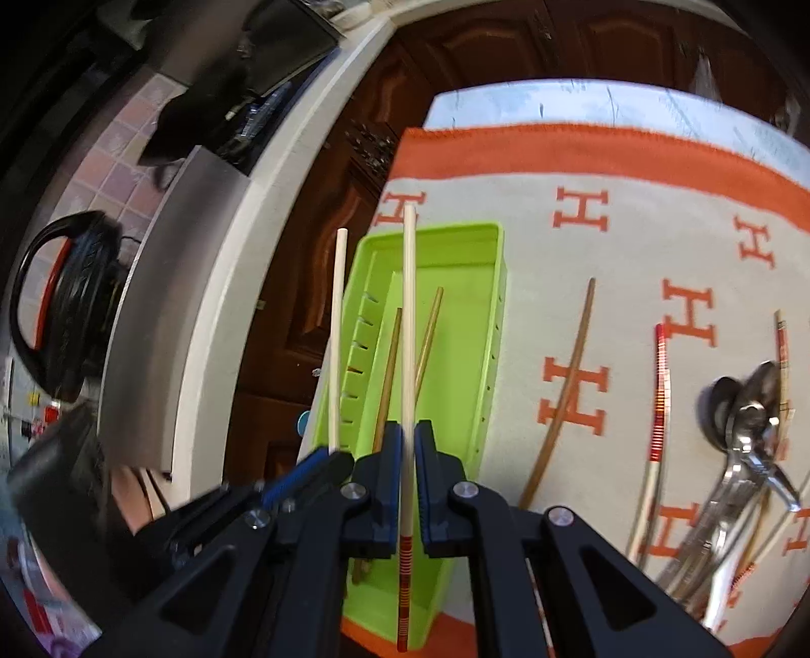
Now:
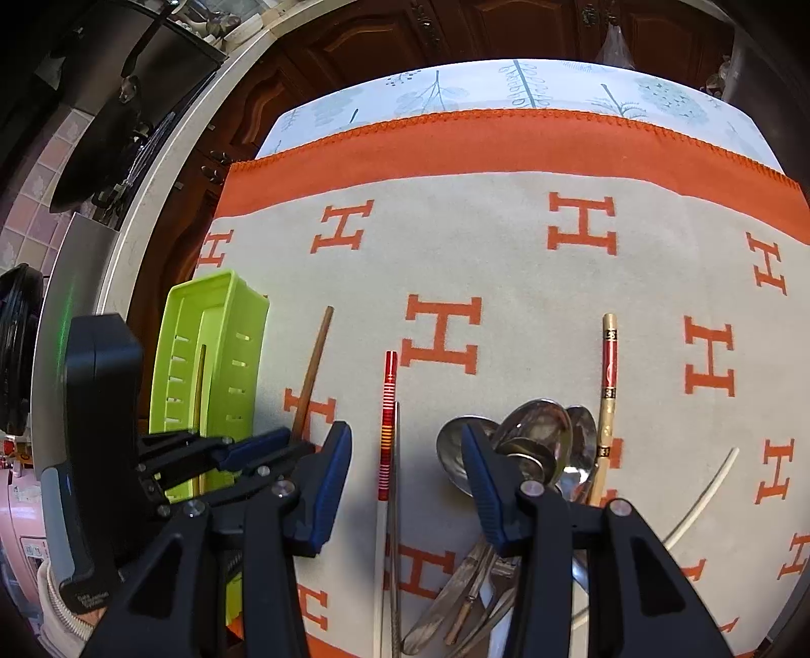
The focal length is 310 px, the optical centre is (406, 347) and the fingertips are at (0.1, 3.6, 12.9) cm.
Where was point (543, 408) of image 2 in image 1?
[771, 367]
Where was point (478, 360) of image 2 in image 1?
[716, 336]
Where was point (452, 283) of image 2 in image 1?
[689, 273]
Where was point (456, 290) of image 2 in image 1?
[693, 280]
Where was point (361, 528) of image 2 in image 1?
[628, 495]
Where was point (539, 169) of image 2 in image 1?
[722, 195]
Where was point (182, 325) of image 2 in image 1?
[373, 282]
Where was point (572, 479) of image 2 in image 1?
[771, 428]
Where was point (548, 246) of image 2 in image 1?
[740, 256]
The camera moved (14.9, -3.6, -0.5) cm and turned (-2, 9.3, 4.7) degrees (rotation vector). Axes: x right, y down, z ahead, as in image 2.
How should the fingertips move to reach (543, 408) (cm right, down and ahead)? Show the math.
Same point in image 1: (771, 367)
Lens distortion: too large to triangulate
Depth by eye ~ 12.4 cm
Right of the camera ~ 6.0 cm
Down from the camera ~ 2.7 cm
Offset = (right, down, depth) - fingertips = (6.0, 2.7, 12.4) - (0.1, 3.6, 12.9) = (5.9, -0.9, -0.5) cm
Is that point where the fingertips would close? no
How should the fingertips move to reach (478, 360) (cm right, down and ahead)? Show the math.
Same point in image 1: (716, 336)
Lens distortion: too large to triangulate
Depth by eye ~ 16.9 cm
Right of the camera = (x - centre x) * depth / focal length = (478 - 406) * 16.9 / 310 = 3.9 cm
Down from the camera = (y - centre y) * depth / focal length = (360 - 347) * 16.9 / 310 = 0.7 cm
Offset = (right, down, depth) - fingertips = (3.9, 0.7, 16.9) - (0.1, 3.6, 12.9) = (3.8, -2.9, 4.0) cm
Is that point where the fingertips would close? no
